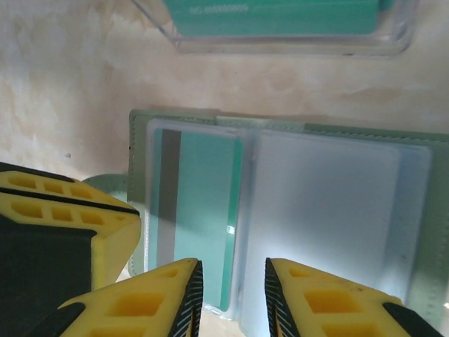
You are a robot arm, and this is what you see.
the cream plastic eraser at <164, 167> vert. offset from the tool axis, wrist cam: Not in view.
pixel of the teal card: <276, 10>
